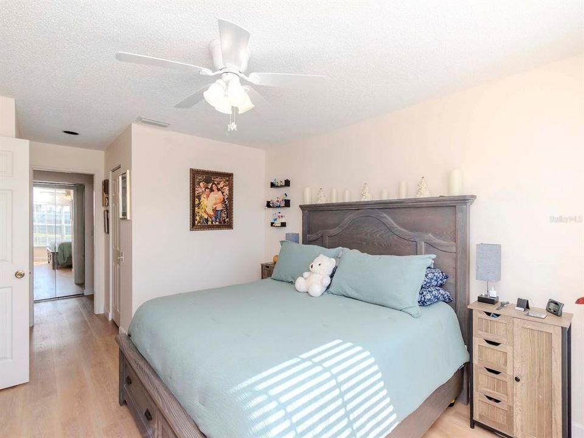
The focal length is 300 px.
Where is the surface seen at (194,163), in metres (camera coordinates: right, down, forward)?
(-1.24, -0.70, 3.83)

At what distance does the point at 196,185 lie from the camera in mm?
3820

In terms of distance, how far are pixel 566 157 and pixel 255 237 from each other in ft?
11.4

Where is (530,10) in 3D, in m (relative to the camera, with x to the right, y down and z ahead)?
(1.20, -1.05, 1.52)

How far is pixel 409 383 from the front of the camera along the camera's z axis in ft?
5.41

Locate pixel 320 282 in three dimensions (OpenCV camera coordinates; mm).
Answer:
(242, 543, 2582)

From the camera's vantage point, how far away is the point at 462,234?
237 centimetres

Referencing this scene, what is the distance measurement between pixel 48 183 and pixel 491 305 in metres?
6.57

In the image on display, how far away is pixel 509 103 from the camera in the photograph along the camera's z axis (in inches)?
88.6

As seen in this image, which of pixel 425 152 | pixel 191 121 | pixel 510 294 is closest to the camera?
pixel 510 294

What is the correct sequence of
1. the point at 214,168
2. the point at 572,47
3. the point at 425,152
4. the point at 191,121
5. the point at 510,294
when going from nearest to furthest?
the point at 572,47
the point at 510,294
the point at 425,152
the point at 191,121
the point at 214,168

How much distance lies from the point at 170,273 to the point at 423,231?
2.84 m

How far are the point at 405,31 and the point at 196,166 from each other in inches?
113

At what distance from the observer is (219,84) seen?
1583mm

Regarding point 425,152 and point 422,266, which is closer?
point 422,266

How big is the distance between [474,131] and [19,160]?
12.5 feet

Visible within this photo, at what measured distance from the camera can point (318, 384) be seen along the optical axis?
127 centimetres

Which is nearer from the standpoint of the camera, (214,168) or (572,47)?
(572,47)

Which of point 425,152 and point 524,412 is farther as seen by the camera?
point 425,152

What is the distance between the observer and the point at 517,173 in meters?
2.22

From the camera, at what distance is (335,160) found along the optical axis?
3561mm

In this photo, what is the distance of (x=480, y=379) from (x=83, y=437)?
267 cm

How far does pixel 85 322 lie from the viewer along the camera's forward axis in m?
4.16
